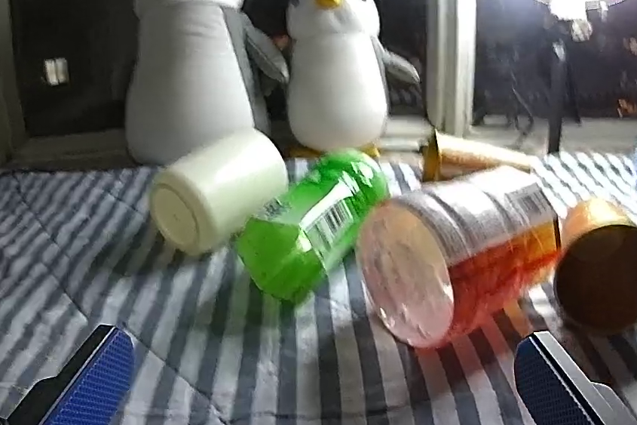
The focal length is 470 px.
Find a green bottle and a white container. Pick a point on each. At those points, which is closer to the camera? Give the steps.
Green bottle: at (316, 223), depth ≈ 27.8 cm
White container: at (218, 192), depth ≈ 33.0 cm
Compare the depths: 27.8 < 33.0
Closer: green bottle
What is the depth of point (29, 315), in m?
0.27
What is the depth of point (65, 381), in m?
0.08
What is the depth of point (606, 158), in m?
0.49
